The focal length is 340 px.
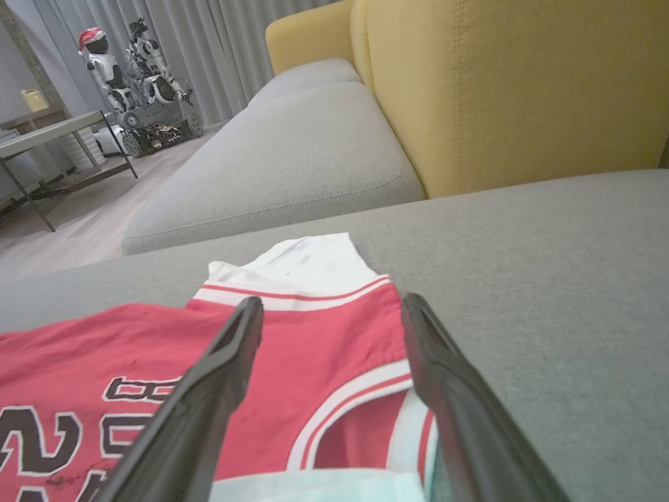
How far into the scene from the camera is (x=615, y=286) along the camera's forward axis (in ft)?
0.72

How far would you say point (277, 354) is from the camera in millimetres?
214

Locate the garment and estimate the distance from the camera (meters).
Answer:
(89, 341), 0.261 meters

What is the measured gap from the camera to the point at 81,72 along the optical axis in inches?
130.00

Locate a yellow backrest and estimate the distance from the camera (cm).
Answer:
(508, 83), 41.9 cm

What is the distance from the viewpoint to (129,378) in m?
0.22

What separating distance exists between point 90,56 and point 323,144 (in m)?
3.48

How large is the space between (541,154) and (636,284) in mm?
291

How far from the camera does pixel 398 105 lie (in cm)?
75.2

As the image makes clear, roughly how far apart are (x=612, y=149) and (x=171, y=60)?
3.82 meters

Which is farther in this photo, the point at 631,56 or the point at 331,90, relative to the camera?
the point at 331,90

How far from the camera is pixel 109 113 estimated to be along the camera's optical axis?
133.87 inches

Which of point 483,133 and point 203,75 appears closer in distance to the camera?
point 483,133

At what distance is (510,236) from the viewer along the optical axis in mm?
290

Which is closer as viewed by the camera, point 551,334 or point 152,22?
point 551,334

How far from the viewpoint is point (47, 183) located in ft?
8.10

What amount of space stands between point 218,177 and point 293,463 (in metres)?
0.60

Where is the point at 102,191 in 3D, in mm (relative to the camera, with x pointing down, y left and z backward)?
(-403, 1569, -2295)

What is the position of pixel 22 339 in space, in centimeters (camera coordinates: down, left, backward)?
(7.8, 27.6, -28.4)
